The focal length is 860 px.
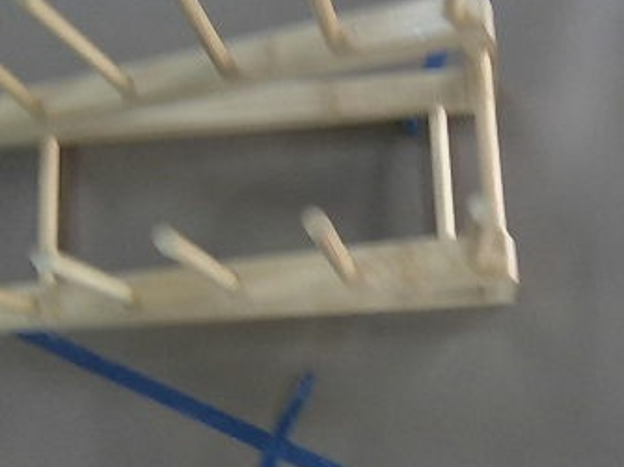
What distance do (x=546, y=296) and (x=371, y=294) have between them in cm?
9.1

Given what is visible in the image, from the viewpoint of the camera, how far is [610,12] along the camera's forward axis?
44.9cm

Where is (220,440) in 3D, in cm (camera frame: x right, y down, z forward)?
(-4.5, 10.3, 43.5)

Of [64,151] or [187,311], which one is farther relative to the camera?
[64,151]

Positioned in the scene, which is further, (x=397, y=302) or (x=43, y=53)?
(x=43, y=53)

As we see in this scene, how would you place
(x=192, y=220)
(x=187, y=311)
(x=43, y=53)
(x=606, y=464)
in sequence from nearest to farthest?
(x=606, y=464), (x=187, y=311), (x=192, y=220), (x=43, y=53)

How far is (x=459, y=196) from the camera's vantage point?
0.437 meters

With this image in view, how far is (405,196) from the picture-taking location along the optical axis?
17.45 inches

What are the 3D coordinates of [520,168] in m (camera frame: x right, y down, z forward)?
(0.107, -0.034, 0.437)

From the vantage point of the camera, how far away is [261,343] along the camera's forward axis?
0.443 meters

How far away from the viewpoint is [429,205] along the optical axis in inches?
17.29

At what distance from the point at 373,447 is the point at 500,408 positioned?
0.212 ft

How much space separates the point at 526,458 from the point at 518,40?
0.217 metres

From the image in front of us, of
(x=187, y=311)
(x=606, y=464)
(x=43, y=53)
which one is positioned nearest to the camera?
(x=606, y=464)

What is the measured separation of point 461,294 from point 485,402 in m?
0.054

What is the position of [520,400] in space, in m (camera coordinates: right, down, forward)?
(0.101, 0.081, 0.410)

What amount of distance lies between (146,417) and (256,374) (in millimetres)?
60

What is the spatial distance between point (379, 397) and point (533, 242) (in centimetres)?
10.9

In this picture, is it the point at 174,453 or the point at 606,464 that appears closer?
the point at 606,464

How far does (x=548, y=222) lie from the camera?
42.8cm

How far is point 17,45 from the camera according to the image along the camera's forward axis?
50.6cm

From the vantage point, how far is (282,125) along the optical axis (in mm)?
461

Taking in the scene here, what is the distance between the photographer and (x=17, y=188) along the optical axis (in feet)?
1.593
